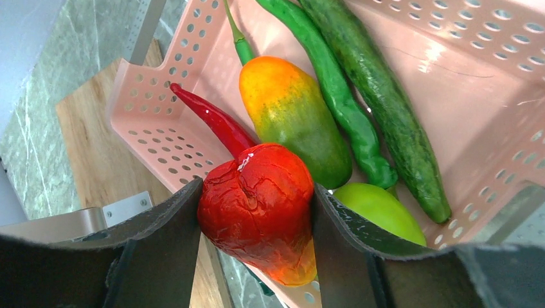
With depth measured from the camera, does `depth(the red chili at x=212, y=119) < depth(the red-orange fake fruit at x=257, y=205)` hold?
No
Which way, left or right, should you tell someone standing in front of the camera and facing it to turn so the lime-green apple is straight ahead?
Left
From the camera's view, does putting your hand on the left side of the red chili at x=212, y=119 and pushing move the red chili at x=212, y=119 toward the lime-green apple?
Yes
